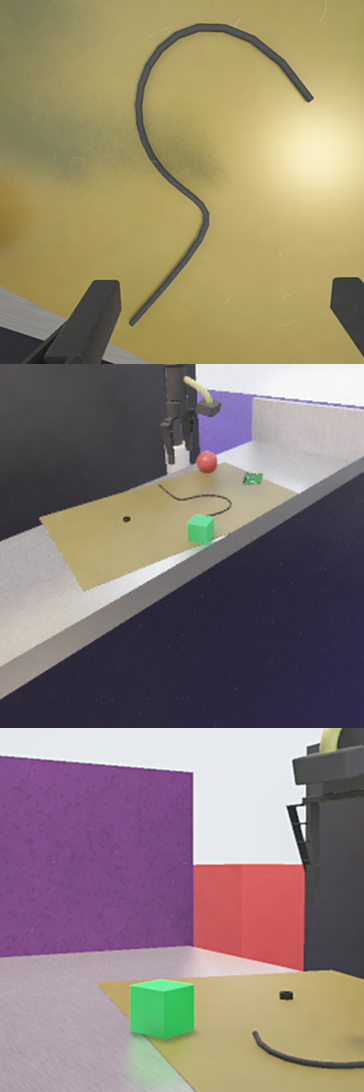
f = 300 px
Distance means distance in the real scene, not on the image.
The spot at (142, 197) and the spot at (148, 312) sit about 110 millimetres from each other.
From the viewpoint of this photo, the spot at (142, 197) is 247 millimetres away.
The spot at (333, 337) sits 267 millimetres from the camera.
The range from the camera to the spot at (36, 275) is 275 millimetres.
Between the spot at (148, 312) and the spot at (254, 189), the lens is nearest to the spot at (254, 189).
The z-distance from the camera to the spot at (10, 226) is 264 millimetres.
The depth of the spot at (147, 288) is 269 millimetres.
